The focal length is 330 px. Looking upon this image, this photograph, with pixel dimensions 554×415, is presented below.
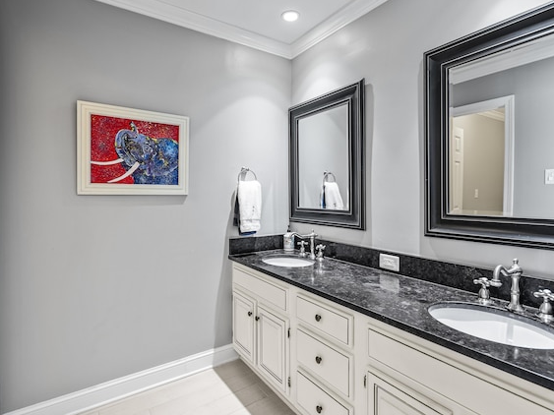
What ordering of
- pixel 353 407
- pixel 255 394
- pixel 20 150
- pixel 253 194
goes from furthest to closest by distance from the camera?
pixel 253 194 → pixel 255 394 → pixel 20 150 → pixel 353 407

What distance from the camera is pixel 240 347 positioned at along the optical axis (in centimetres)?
237

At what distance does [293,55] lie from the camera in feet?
9.13

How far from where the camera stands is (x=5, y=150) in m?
1.76

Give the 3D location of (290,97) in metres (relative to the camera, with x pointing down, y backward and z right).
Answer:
(-0.96, -2.84, 0.12)

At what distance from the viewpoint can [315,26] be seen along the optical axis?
2415 millimetres

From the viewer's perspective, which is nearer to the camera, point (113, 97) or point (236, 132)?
point (113, 97)

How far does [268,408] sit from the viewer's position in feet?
6.57

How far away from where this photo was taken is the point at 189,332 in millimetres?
2383

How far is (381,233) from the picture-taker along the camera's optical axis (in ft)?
6.67

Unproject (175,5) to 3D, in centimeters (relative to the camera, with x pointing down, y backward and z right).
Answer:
(-135, -218, -67)

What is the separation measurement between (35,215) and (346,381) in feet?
6.13

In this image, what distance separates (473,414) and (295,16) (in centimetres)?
241

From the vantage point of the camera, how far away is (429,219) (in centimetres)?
174

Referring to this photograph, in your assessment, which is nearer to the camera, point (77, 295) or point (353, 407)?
point (353, 407)

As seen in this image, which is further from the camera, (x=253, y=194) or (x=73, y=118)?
(x=253, y=194)

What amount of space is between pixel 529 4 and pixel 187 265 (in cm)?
236

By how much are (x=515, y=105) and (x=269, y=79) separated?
1.83m

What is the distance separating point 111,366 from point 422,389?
188cm

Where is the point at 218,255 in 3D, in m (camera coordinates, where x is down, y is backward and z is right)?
(0.37, -2.50, -0.44)

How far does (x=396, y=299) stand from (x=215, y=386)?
4.84 ft

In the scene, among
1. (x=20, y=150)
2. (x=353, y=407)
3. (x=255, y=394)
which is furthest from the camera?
(x=255, y=394)

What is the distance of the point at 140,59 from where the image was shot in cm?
215
